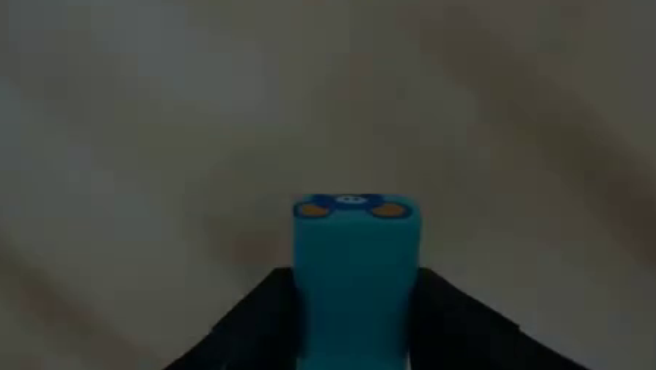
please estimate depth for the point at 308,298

Roughly 9.4cm from the viewpoint.

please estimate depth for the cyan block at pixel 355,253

Roughly 9.2cm from the viewpoint.

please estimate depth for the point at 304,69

Roughly 12.6cm from the viewpoint.

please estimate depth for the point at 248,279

Roughly 13.7cm from the viewpoint.

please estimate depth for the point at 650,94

Roughly 12.2cm from the viewpoint.

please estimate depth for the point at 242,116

Roughly 12.9cm from the viewpoint.

